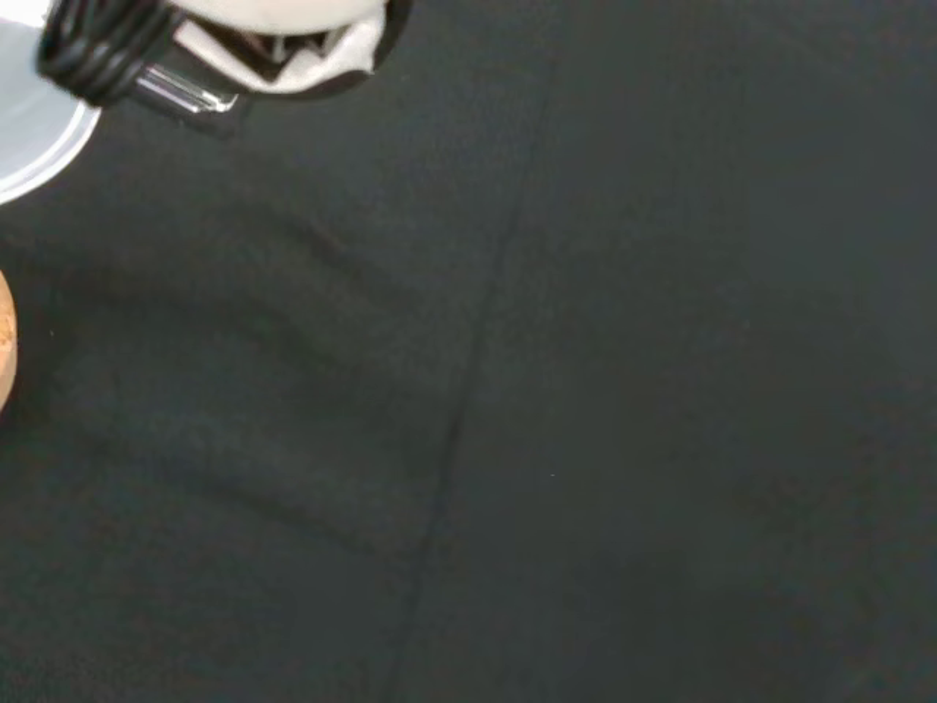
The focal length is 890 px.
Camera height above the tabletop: 313 mm
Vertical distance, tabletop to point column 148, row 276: 0 mm
